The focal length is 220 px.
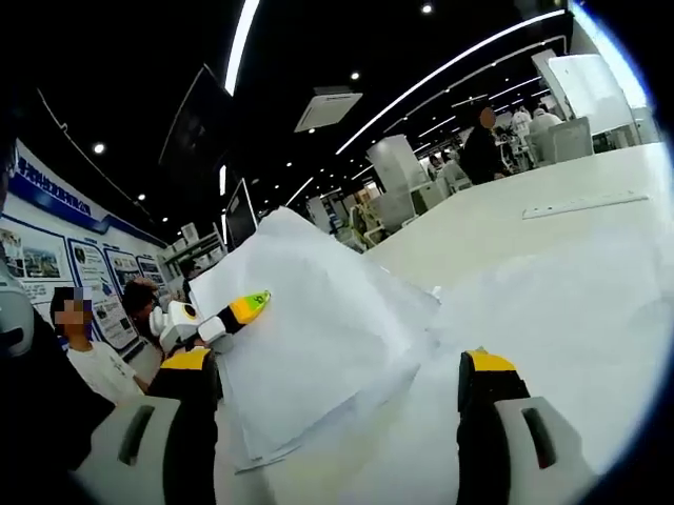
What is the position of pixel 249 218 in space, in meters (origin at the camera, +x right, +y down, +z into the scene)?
(-0.295, -0.125, 0.694)

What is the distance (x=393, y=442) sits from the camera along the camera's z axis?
3.87 inches

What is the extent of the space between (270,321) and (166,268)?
16.548 ft

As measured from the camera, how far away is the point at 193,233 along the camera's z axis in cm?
404.4

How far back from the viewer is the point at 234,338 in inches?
9.10

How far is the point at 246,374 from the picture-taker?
197mm

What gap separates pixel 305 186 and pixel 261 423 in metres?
5.411

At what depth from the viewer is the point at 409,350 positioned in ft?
0.576

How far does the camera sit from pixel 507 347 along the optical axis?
11.8 cm

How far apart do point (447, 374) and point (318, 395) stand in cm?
10.7

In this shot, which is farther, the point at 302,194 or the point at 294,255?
the point at 302,194

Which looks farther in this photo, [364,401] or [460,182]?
[460,182]

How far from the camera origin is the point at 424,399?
0.399 feet

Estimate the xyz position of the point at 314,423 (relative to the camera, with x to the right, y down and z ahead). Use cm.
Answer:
(-1.9, 13.6, 14.2)

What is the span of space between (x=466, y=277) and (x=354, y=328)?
16.2 centimetres

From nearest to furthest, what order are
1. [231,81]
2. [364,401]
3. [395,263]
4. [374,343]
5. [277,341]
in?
[364,401] → [374,343] → [277,341] → [395,263] → [231,81]

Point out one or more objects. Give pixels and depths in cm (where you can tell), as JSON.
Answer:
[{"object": "papers", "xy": [316, 332], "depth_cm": 20.4}, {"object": "table", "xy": [548, 284]}]

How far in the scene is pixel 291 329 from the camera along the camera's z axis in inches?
8.46
